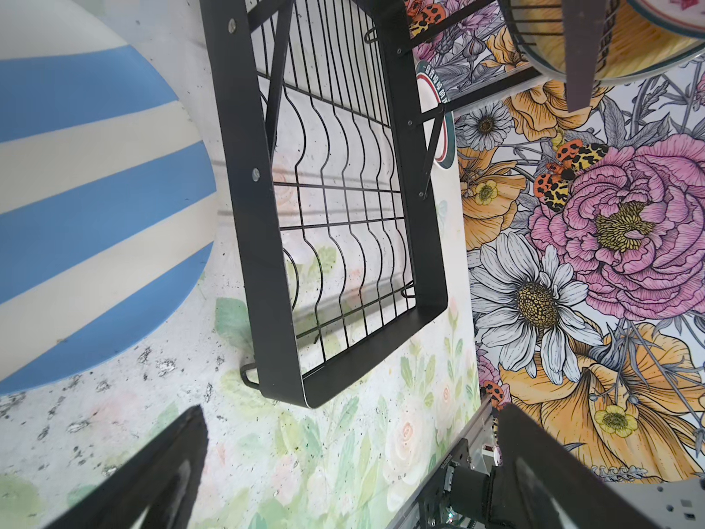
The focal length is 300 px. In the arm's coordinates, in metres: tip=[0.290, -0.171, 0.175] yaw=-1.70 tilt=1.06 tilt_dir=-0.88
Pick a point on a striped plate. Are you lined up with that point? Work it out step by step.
Striped plate: pixel (78, 180)
Where the gripper would land if it went straight down: (157, 375)
Error right in the picture ≈ -0.056 m
Error up in the picture ≈ 0.107 m
Picture right, in the arm's axes = (cos(yaw), sin(yaw)) = (cos(-1.70), sin(-1.70)) = (-0.129, -0.992)
Picture up, in the arm's axes = (-sin(yaw), cos(yaw)) = (0.992, -0.129)
Move = error right * picture right + error up * picture up = -0.056 * (-0.129, -0.992) + 0.107 * (0.992, -0.129) = (0.113, 0.042) m
Goal = tip + move = (0.290, -0.171) + (0.113, 0.042) = (0.403, -0.129) m
Length of the move = sqrt(0.113^2 + 0.042^2) = 0.121 m
Lined up (within 0.02 m)? 0.121 >= 0.02, so no
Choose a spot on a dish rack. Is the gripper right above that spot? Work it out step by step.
Dish rack: pixel (322, 118)
Where the gripper would land if it went straight down: (157, 375)
Error right in the picture ≈ 0.127 m
Error up in the picture ≈ 0.241 m
Picture right, in the arm's axes = (cos(yaw), sin(yaw)) = (cos(-1.70), sin(-1.70)) = (-0.129, -0.992)
Picture up, in the arm's axes = (-sin(yaw), cos(yaw)) = (0.992, -0.129)
Move = error right * picture right + error up * picture up = 0.127 * (-0.129, -0.992) + 0.241 * (0.992, -0.129) = (0.223, -0.157) m
Goal = tip + move = (0.290, -0.171) + (0.223, -0.157) = (0.513, -0.328) m
Length of the move = sqrt(0.223^2 + (-0.157)^2) = 0.273 m
Lined up (within 0.02 m)? 0.273 >= 0.02, so no
